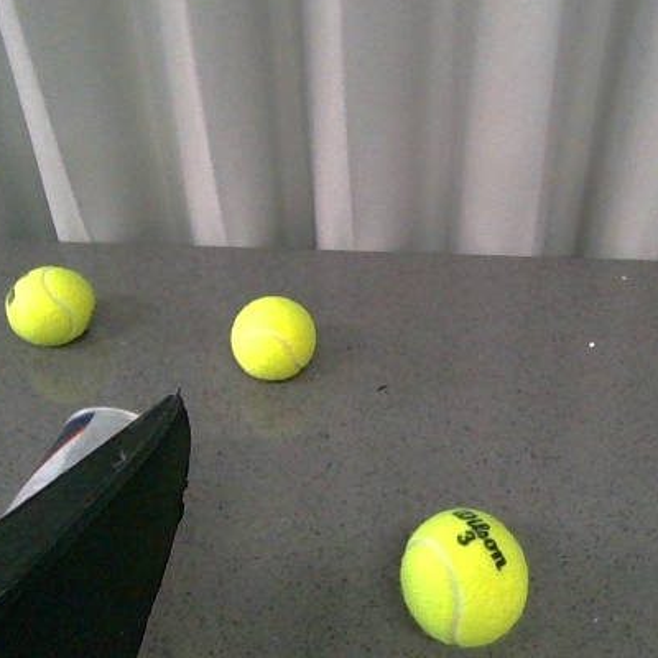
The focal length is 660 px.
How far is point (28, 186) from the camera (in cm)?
73.6
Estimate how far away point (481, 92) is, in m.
0.651
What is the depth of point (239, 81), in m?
0.651
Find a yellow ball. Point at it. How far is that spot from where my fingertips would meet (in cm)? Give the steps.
Where the fingertips would meet: pixel (451, 418), depth: about 10.0 cm
Yellow ball: pixel (464, 578), depth: about 32.3 cm
Ahead = object depth - fingertip depth = 32.3 - 10.0 = 22.3 cm
Right of the fingertips: about 2.4 cm
Down from the fingertips: about 13.0 cm
Straight-line distance = sqrt(ahead^2 + right^2 + down^2) = sqrt(22.3^2 + 2.4^2 + 13.0^2) = 25.9 cm
